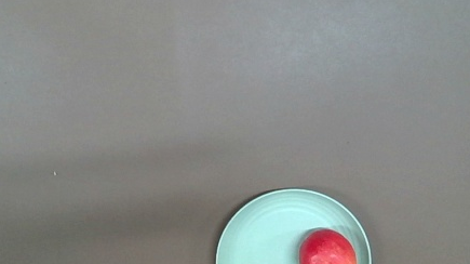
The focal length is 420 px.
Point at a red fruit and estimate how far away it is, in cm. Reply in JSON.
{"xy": [326, 256], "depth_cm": 56.1}
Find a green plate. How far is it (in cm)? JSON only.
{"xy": [270, 238], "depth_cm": 62.4}
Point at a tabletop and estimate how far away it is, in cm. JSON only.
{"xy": [201, 38], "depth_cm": 59.6}
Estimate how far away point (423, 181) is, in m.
0.60
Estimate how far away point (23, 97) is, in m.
0.62
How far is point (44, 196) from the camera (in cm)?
64.1
